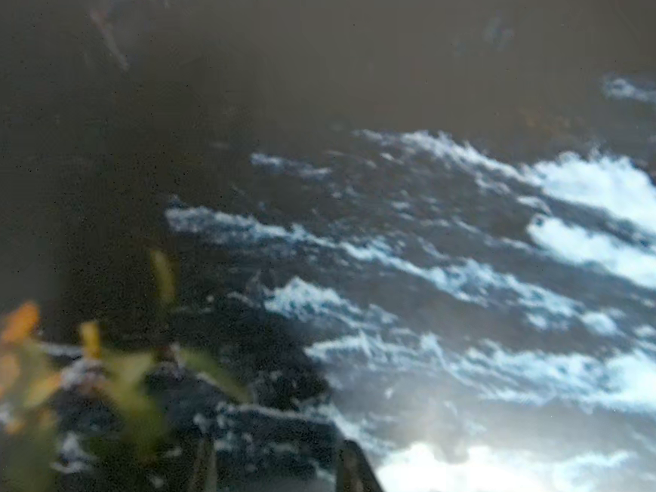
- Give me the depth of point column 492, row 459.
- 119 millimeters
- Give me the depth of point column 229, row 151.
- 88 millimeters
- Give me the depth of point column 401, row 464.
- 113 millimeters
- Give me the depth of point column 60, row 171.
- 81 millimeters
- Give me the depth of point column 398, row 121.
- 95 millimeters
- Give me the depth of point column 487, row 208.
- 103 millimeters
